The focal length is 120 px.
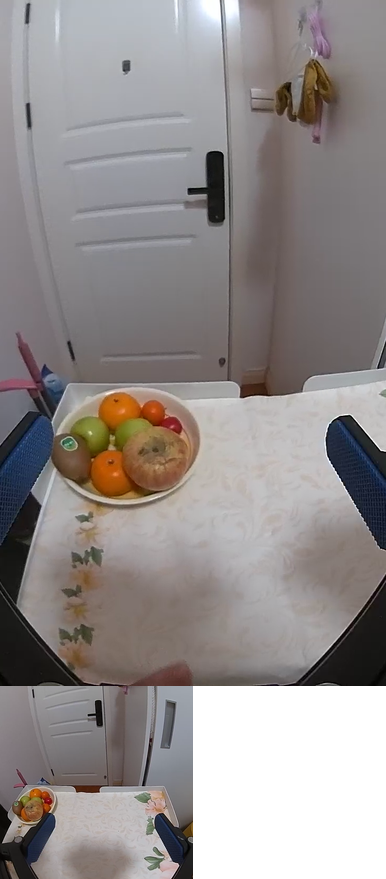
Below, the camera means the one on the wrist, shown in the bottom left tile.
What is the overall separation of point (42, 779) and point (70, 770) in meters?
0.39

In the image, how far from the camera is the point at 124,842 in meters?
0.32

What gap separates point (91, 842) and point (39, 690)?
4.632 ft

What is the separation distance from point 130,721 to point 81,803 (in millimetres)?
621

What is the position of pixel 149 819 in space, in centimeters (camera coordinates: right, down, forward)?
(18.4, 13.0, 36.7)

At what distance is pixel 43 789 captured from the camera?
1.645 ft

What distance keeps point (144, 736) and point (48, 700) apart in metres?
1.12

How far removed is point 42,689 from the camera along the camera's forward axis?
2.783ft

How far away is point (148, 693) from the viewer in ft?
0.91

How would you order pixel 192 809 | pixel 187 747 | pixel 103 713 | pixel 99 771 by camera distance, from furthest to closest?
pixel 99 771 → pixel 103 713 → pixel 192 809 → pixel 187 747

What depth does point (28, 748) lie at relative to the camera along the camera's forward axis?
1.08 meters

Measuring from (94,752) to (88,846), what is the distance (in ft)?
3.71

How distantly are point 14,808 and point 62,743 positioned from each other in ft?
3.47

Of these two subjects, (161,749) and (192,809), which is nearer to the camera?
(161,749)

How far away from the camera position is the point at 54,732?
1.19 metres

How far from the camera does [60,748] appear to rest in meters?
1.31

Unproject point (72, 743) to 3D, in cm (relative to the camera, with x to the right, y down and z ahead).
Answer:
(-27.5, -43.6, 126.6)

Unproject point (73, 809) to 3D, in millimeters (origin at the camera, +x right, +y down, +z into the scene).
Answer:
(-91, 102, 437)

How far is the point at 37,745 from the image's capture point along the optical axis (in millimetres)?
1248

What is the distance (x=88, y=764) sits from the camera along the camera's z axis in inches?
56.53

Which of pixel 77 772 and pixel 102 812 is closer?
pixel 102 812

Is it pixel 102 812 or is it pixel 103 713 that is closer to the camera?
pixel 102 812

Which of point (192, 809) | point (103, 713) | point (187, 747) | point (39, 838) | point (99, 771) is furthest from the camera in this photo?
point (99, 771)
